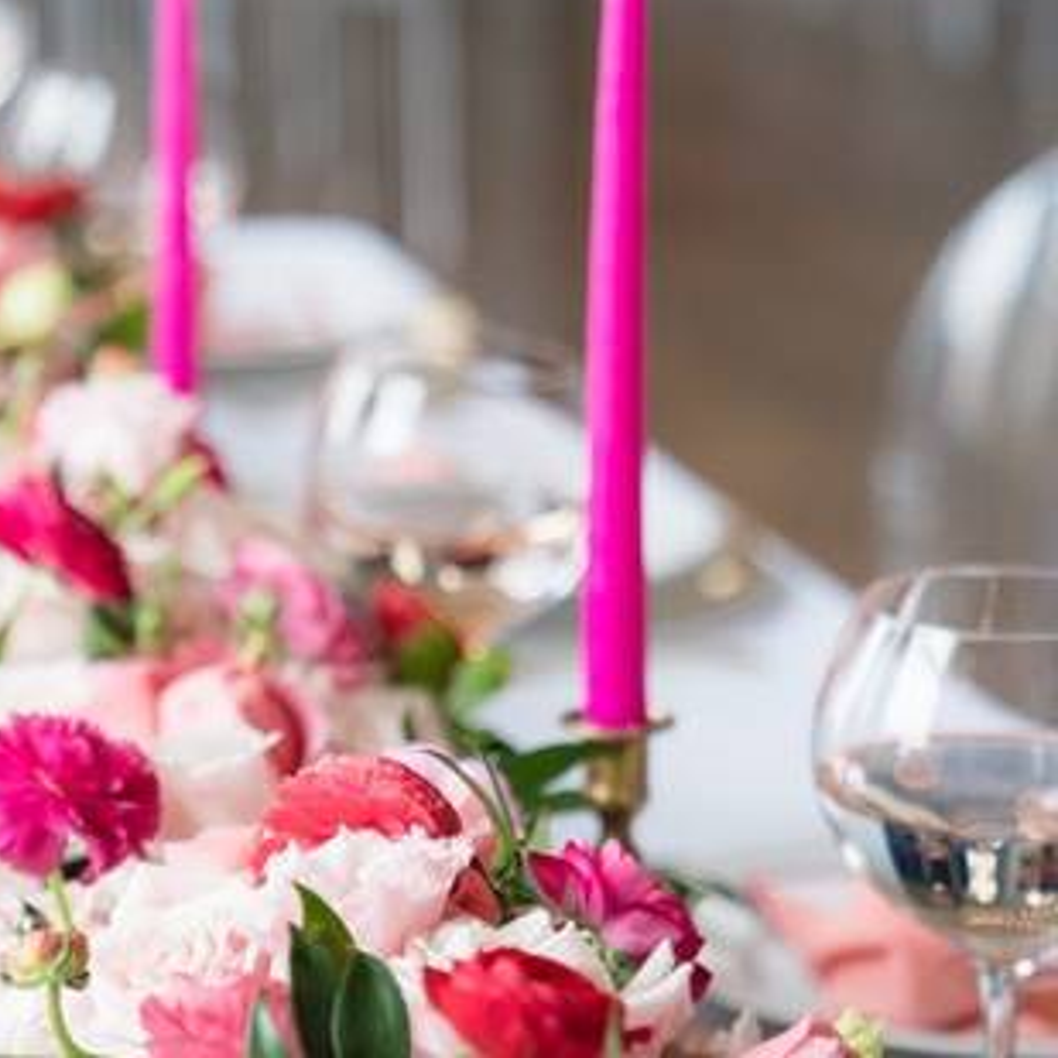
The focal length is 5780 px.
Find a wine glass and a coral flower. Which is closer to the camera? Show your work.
Wine glass: at (453, 481), depth ≈ 210.8 cm
Coral flower: at (354, 806), depth ≈ 139.6 cm
Comparison: 139.6 < 210.8
Closer: coral flower
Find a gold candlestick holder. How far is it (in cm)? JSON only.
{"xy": [618, 775], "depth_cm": 171.7}
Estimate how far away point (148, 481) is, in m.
1.947
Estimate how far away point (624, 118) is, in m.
1.671
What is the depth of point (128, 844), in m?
1.510
